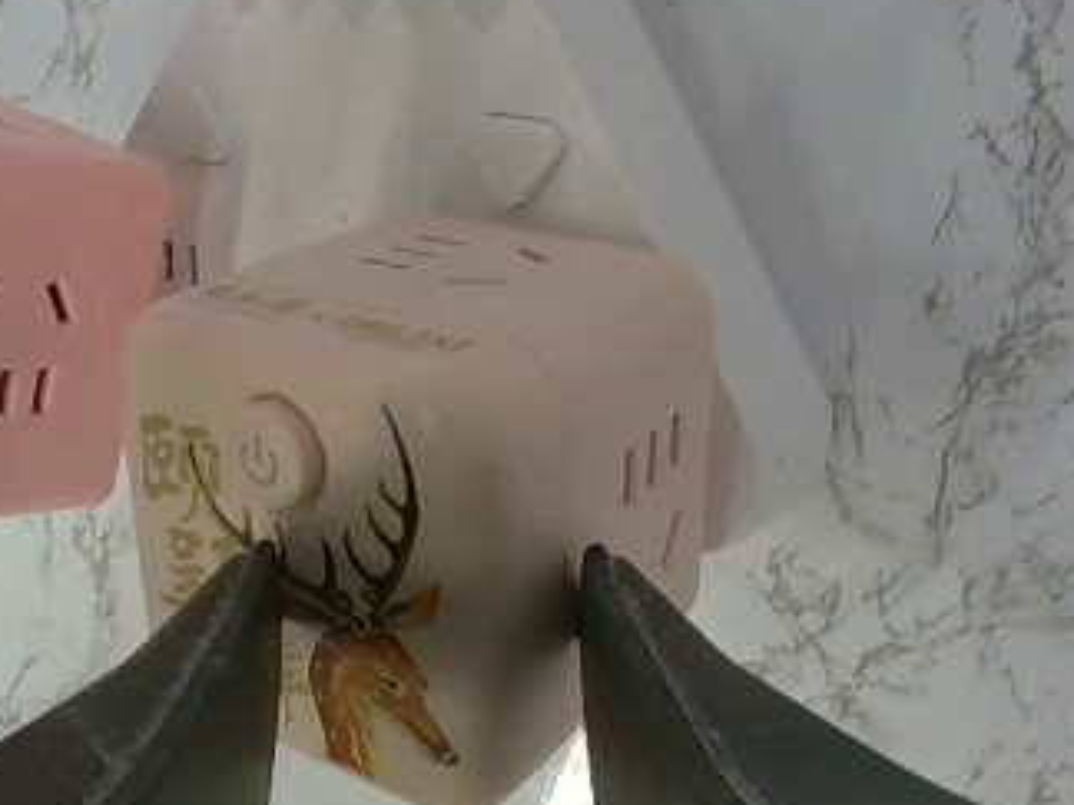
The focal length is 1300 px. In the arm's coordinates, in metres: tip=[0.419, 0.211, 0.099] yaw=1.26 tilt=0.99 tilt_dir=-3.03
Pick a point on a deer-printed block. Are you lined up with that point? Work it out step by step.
Deer-printed block: pixel (429, 405)
Spot straight below the gripper: (431, 587)
Error right in the image ≈ 0.009 m
Error up in the image ≈ 0.021 m
Image right, in the arm's axes = (cos(yaw), sin(yaw)) = (cos(1.26), sin(1.26)) = (0.306, 0.952)
Image up, in the arm's axes = (-sin(yaw), cos(yaw)) = (-0.952, 0.306)
Move = error right * image right + error up * image up = 0.009 * (0.306, 0.952) + 0.021 * (-0.952, 0.306) = (-0.017, 0.015) m
Target = tip + move = (0.419, 0.211) + (-0.017, 0.015) = (0.402, 0.226) m
Distance to move = sqrt((-0.017)^2 + 0.015^2) = 0.023 m
Lined up (within 0.02 m)? 0.023 >= 0.02, so no
